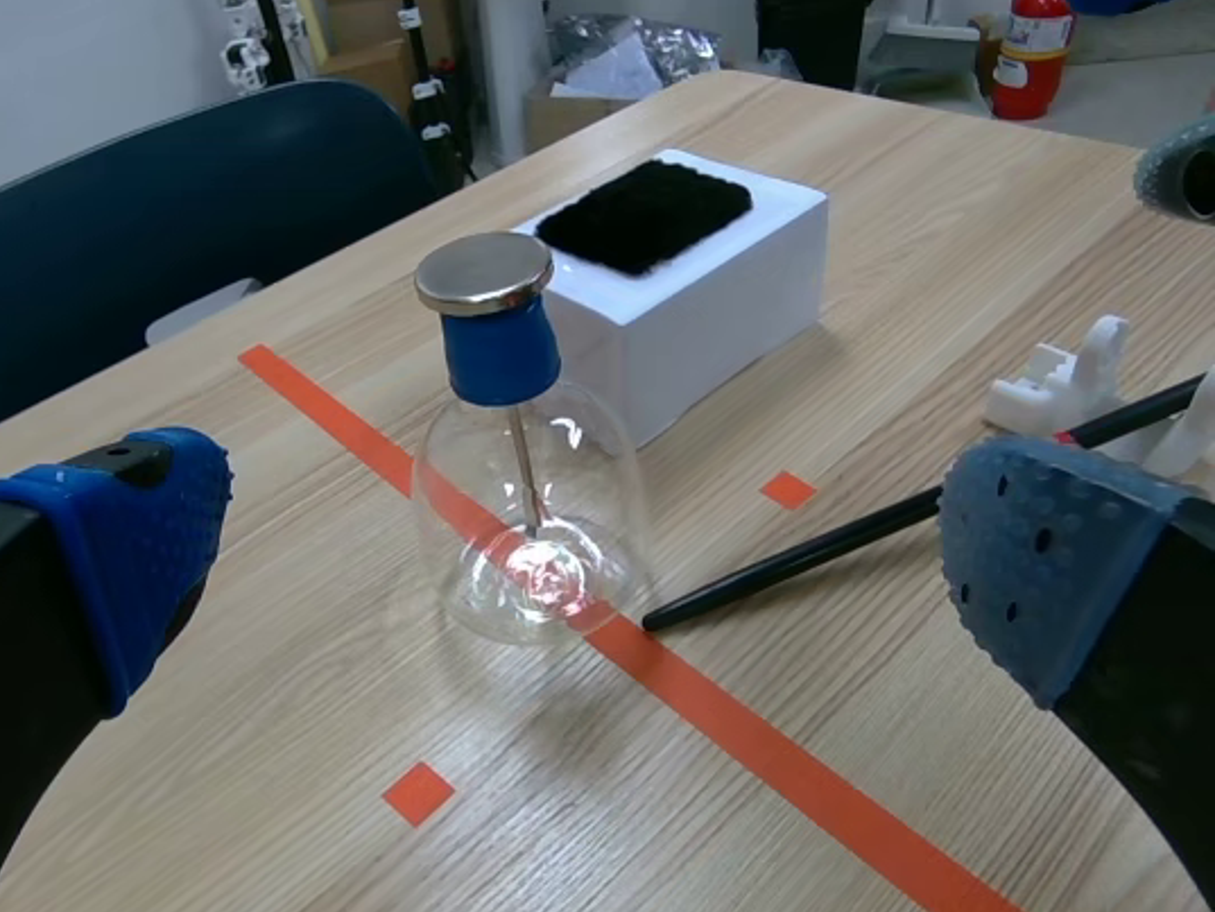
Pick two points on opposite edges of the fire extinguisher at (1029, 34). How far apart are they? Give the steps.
Actual span ≈ 16.2 cm
Edge pixels: (1007, 29), (1069, 44)
Apparent span = sqrt((1069 - 1007)^2 + (44 - 29)^2) = 64 px
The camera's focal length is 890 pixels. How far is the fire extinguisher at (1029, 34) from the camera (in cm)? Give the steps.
Distance = focal length * actual span / apparent span = 890 * 16.2 / 64 = 225.3 cm
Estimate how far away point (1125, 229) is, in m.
0.54
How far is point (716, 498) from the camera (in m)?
0.42
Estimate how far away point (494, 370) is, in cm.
30.3
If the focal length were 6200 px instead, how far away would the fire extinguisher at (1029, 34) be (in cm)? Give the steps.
Distance = focal length * actual span / apparent span = 6200 * 16.2 / 64 = 1569.4 cm
